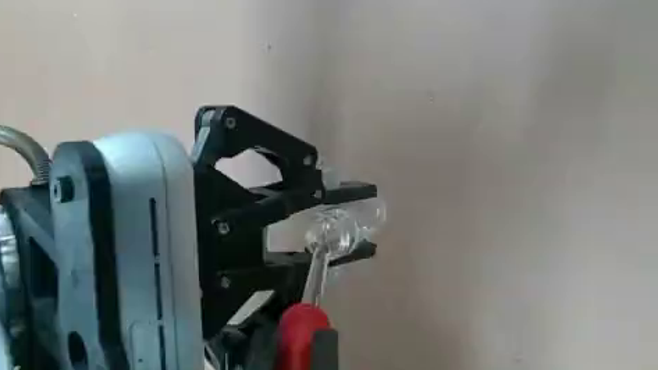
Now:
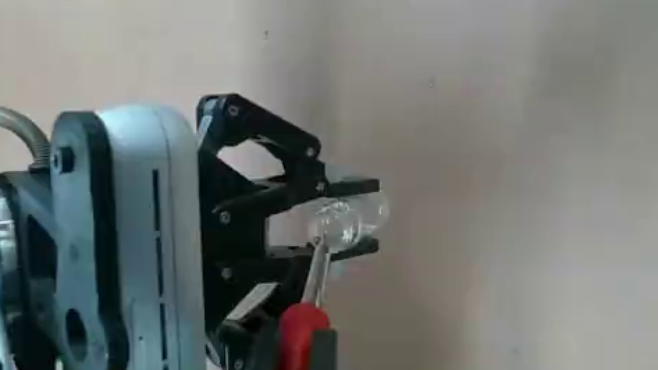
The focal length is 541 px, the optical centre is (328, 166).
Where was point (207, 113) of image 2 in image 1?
[206, 124]
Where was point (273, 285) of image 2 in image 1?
[271, 292]
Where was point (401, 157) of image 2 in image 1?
[402, 163]
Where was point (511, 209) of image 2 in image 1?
[512, 213]
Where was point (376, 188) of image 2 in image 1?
[374, 194]
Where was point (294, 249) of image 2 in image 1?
[292, 255]
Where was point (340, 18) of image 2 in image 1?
[339, 27]
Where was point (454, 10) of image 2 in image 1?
[451, 16]
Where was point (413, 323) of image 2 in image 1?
[418, 328]
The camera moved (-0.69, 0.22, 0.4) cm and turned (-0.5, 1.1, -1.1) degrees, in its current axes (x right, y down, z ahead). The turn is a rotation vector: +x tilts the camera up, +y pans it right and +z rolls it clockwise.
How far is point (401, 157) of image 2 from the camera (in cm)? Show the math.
Match in image 1: (402, 163)
Lens distortion: small
With the camera's turn undone = (402, 163) rotated by (0.5, -1.1, 1.1) degrees = (392, 160)
Disparity in x = 392 - 401 = -9 px, too small to triangulate
Depth by eye ≈ 44.8 cm
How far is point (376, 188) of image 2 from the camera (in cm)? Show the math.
Match in image 1: (374, 194)
Lens distortion: small
With the camera's turn undone = (374, 194) rotated by (0.5, -1.1, 1.1) degrees = (363, 190)
Disparity in x = 363 - 376 = -13 px
Pixels from centre = 363 - 328 = 35 px
Depth = (focal length · move right - pixels from centre · move ahead) / disparity = (541 · (-0.69) - 35 · 0.4) / (-13) = (-373.29 - 14) / (-13) = -387.29 / (-13) = 29.8 cm
